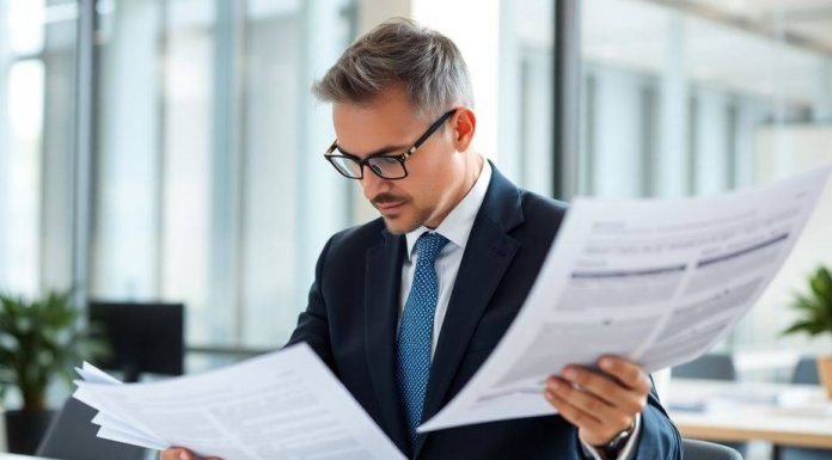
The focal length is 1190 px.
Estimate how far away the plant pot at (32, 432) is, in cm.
564.5
